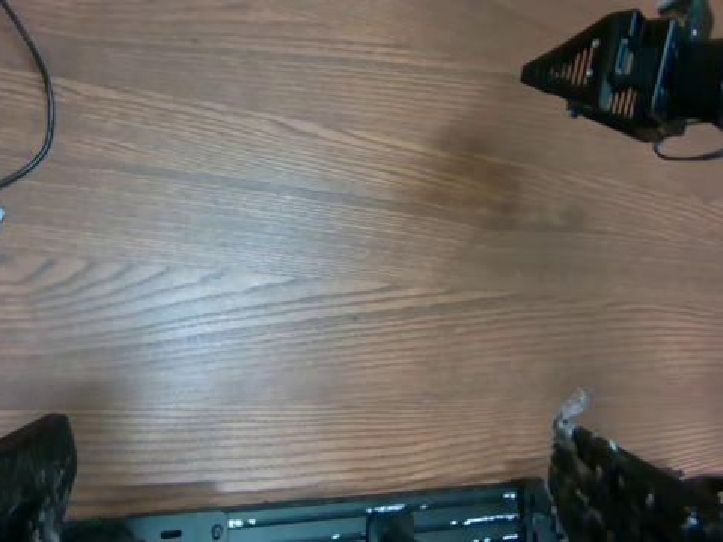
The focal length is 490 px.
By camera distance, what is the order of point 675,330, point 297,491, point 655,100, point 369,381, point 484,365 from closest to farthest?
point 655,100
point 297,491
point 369,381
point 484,365
point 675,330

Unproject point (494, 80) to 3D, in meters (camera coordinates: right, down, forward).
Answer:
(0.164, -0.237, 0.623)

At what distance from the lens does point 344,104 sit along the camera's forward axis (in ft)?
1.72

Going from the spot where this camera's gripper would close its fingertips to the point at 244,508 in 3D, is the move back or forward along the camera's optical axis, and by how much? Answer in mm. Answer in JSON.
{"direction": "forward", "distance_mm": 314}

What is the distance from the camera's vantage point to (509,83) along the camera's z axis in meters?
0.63

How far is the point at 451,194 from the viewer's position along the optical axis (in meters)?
0.57

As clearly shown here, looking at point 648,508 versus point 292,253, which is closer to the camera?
point 648,508

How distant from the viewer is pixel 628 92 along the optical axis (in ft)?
1.24

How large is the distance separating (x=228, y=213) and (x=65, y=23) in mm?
221

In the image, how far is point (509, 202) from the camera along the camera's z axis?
602 mm

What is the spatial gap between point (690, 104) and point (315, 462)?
41.9 centimetres

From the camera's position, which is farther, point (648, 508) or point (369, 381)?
point (369, 381)

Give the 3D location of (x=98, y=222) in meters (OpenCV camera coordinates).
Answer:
(-0.226, -0.042, 0.401)

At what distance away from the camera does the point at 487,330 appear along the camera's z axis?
0.56 metres

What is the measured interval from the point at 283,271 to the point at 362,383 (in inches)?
5.28

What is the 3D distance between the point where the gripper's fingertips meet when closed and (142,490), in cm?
36.8

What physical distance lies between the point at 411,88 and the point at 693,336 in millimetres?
516

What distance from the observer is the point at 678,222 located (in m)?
0.73

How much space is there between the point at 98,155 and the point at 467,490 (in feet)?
1.56

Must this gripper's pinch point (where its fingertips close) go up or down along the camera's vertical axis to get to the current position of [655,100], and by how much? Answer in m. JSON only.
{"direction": "up", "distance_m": 0.157}

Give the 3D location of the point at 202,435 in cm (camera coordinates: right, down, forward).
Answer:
(-13.8, 14.3, 41.2)

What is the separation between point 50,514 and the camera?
8.2cm

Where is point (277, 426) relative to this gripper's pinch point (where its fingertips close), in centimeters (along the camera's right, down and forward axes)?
(-6.8, 10.9, 34.7)

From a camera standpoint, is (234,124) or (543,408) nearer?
(234,124)

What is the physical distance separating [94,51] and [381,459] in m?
0.47

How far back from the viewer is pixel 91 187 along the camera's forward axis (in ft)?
1.32

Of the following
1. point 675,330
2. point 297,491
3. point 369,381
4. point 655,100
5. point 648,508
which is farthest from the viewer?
point 675,330
